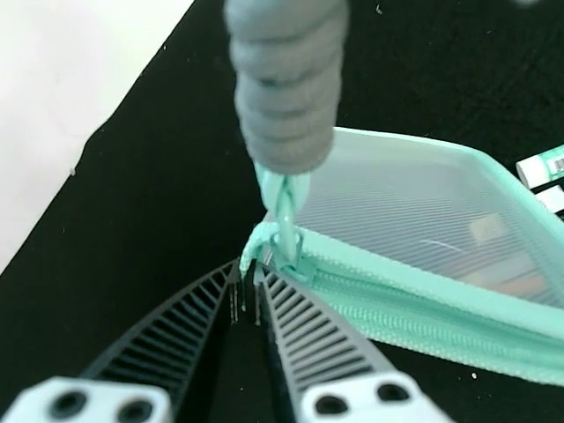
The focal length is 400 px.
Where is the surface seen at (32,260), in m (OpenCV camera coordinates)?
(-0.313, 0.063, 0.501)

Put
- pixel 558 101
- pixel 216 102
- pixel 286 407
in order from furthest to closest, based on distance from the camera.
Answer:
pixel 216 102 → pixel 558 101 → pixel 286 407

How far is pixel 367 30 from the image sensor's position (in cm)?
33.2

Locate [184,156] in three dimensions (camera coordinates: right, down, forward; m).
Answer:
(-0.098, -0.054, 0.404)

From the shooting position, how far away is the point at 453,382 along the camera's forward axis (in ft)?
0.920

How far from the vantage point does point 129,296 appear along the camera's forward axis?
421 millimetres

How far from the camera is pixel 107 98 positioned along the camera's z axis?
0.411 m

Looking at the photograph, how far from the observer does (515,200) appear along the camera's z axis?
0.246 metres

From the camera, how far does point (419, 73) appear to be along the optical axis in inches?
12.17

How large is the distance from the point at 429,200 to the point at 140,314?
1.005 ft

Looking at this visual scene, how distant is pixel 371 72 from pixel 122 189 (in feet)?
0.941

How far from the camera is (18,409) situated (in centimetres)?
6.9

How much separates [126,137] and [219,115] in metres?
0.126

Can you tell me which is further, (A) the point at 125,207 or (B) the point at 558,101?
(A) the point at 125,207

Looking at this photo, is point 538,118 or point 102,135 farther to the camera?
point 102,135

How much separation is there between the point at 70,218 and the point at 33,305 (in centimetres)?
12.4

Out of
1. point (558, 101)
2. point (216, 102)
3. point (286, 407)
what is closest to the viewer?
point (286, 407)

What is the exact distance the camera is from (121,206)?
1.441 ft

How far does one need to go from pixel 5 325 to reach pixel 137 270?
0.249 metres

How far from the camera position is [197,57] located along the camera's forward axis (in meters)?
0.407

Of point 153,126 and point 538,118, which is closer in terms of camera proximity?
point 538,118

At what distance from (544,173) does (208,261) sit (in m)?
0.276

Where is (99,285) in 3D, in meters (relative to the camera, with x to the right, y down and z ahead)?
(-0.203, 0.083, 0.444)
